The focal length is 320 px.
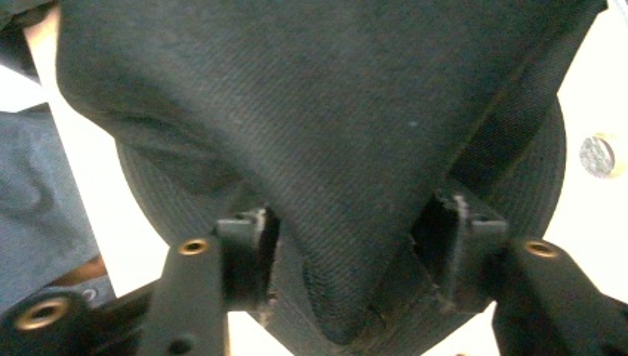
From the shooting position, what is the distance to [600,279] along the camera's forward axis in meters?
0.316

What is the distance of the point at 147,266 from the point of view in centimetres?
33.3

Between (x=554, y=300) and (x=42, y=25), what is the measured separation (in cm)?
51.0

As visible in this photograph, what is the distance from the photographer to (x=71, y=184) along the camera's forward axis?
0.371 m

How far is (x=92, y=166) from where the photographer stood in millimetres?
347

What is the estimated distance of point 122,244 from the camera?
337mm

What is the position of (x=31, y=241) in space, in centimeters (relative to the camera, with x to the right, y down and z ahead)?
(-29.3, 6.6, 33.2)

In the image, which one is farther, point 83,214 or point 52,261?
point 83,214

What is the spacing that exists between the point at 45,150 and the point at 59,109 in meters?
0.063

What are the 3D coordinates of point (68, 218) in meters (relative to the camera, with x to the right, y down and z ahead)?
(-0.279, 0.047, 0.364)

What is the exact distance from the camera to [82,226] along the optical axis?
0.362 m

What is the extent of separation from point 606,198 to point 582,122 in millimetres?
80

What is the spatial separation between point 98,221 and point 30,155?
0.437 feet

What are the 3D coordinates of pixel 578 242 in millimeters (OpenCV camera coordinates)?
(265, 65, 320)

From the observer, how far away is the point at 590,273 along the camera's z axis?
1.041ft

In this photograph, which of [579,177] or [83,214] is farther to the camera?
[83,214]

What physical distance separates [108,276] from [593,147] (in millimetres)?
532

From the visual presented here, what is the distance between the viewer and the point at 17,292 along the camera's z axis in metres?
0.315

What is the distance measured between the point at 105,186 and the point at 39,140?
124 mm

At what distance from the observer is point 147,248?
13.17 inches

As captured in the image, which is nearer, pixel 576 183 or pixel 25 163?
pixel 576 183
